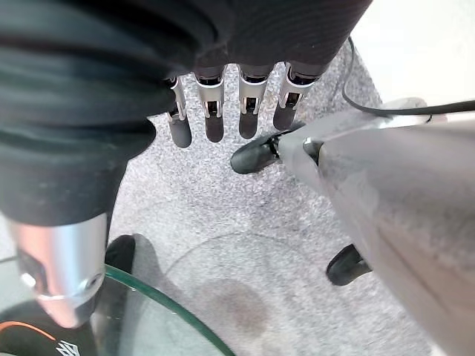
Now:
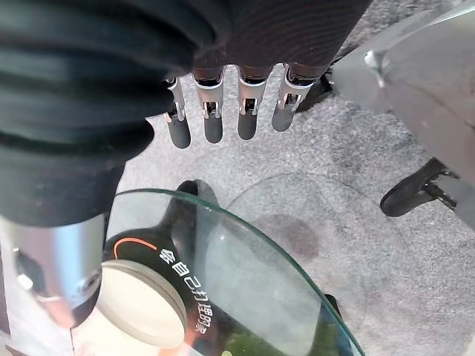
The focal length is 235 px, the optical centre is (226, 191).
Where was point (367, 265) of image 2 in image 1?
[316, 339]
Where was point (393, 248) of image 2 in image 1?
[340, 319]
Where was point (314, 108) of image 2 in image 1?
[264, 171]
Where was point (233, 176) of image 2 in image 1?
[179, 233]
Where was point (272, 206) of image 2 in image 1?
[220, 269]
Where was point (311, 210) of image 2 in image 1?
[260, 275]
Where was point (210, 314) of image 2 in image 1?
out of view
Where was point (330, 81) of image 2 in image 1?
[277, 151]
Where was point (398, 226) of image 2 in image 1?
[343, 296]
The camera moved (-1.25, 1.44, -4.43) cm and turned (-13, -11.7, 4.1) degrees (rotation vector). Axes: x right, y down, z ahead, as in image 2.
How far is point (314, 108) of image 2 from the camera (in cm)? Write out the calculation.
Match in image 1: (264, 171)
Lens distortion: small
Corrected for the turn = (264, 171) rotated by (13, 11.7, -4.1) degrees = (315, 107)
Disparity in x = 315 - 314 = 1 px, too small to triangulate
Depth ≈ 57.2 cm
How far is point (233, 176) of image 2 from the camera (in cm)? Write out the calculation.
Match in image 1: (179, 233)
Lens distortion: small
Corrected for the turn = (179, 233) rotated by (13, 11.7, -4.1) degrees = (229, 180)
Disparity in x = 229 - 233 = -4 px, too small to triangulate
Depth ≈ 71.4 cm
